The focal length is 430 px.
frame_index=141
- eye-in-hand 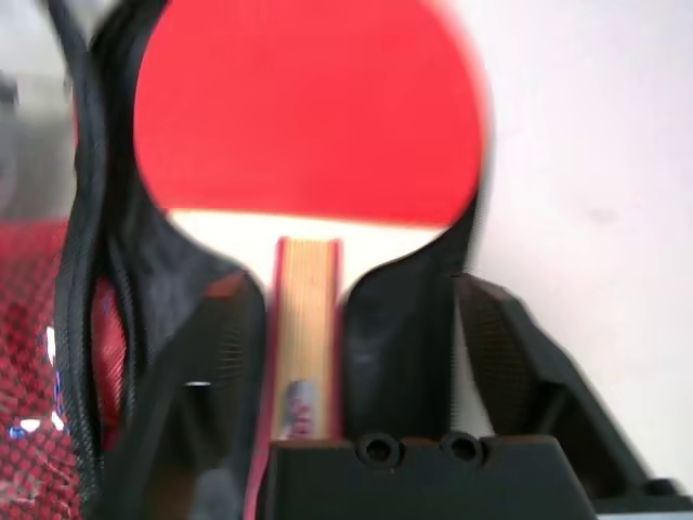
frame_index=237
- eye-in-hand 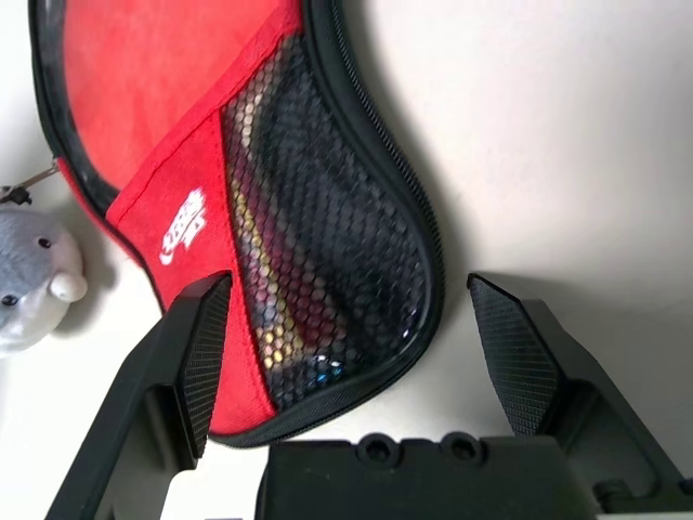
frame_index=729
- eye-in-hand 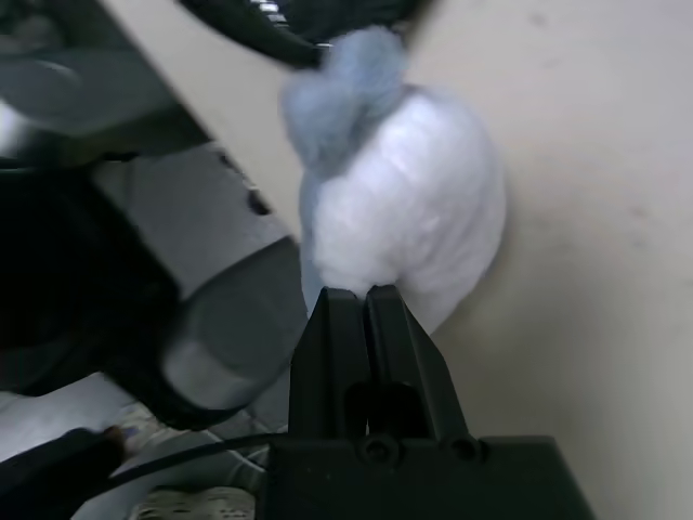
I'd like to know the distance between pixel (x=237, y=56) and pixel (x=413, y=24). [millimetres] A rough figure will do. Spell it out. ninety-five millimetres
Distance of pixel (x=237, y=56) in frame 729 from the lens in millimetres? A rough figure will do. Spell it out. two hundred thirty millimetres
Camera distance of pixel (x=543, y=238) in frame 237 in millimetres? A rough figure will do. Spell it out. one hundred twenty-two millimetres
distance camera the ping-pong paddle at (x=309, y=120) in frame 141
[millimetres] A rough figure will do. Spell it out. one hundred seventy-five millimetres
